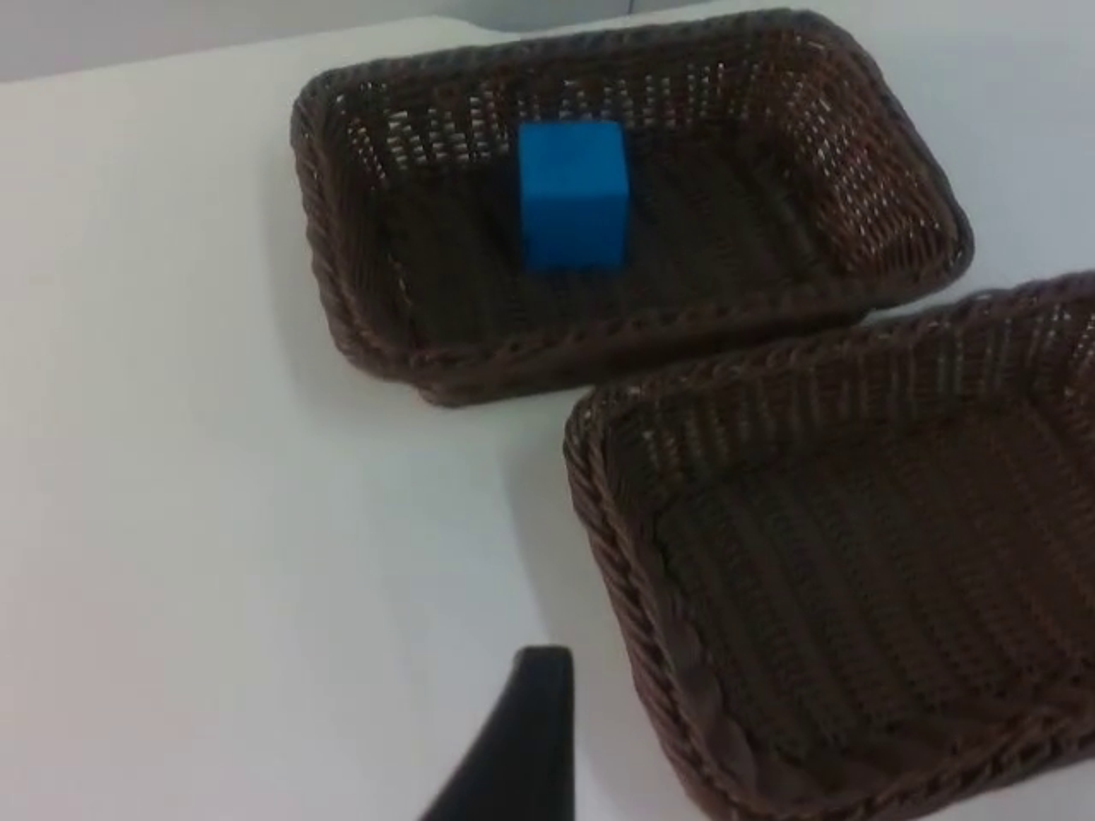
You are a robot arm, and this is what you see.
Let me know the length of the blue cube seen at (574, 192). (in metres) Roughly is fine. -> Approx. 0.07 m.
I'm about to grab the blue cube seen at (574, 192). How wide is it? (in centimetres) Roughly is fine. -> Approx. 5 cm.
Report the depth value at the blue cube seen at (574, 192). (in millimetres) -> Approx. 479 mm.
